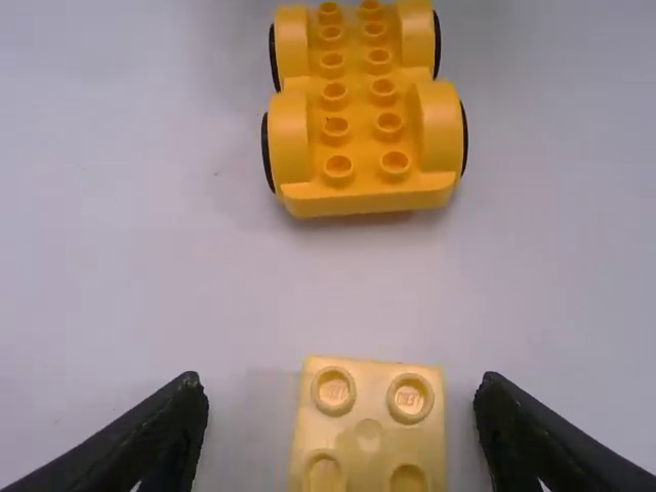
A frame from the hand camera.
- Check whether the block at [370, 419] sits less than 3 cm away from the jaw tips. Reply YES or NO.
- YES
